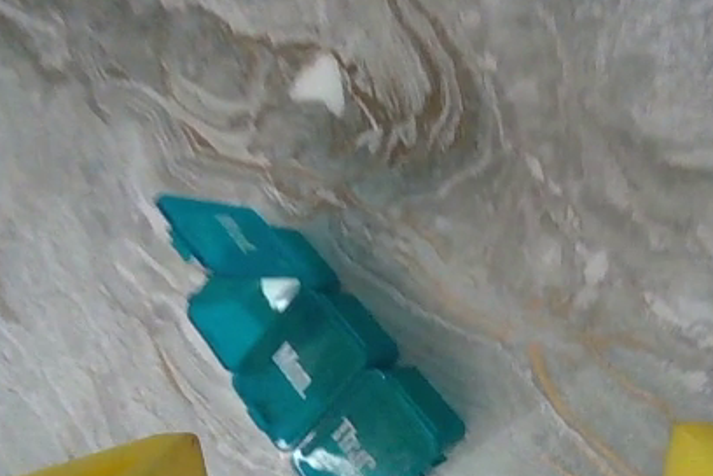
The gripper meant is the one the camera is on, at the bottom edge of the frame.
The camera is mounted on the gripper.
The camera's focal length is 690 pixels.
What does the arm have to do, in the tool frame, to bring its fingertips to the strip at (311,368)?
Left 3.2 cm, down 4.8 cm and forward 7.9 cm.
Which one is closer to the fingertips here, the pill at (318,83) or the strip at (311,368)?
The strip.
